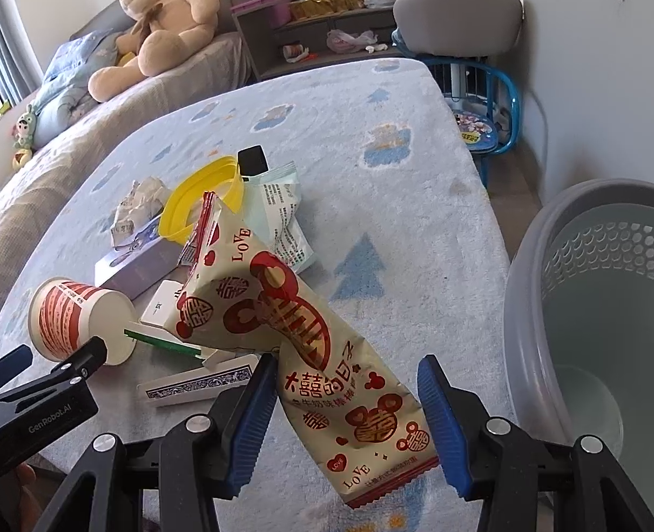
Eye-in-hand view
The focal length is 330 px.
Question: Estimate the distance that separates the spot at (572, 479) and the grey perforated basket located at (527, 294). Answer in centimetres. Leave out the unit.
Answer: 10.1

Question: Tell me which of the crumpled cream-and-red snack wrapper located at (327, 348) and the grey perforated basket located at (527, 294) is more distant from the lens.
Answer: grey perforated basket

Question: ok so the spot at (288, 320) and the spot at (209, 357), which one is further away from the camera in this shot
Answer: spot at (209, 357)

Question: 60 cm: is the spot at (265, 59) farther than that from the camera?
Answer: yes

